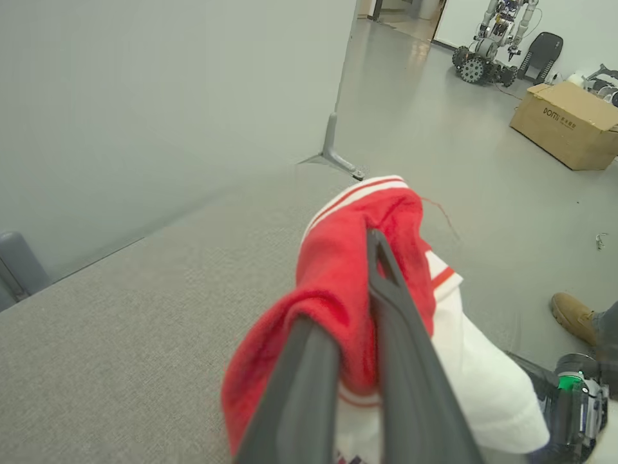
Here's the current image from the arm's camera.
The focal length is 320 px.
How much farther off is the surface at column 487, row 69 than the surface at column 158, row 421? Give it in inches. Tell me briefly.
Close to 95.6 in.
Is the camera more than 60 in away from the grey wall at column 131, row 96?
no
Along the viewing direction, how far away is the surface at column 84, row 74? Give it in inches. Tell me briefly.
About 21.2 in from the camera.
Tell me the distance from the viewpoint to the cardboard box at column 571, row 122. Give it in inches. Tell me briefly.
65.3 in from the camera.
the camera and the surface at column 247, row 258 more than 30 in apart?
no
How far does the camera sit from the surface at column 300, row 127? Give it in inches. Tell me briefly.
About 41.9 in from the camera.
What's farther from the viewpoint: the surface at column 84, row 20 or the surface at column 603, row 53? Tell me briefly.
Farther: the surface at column 603, row 53
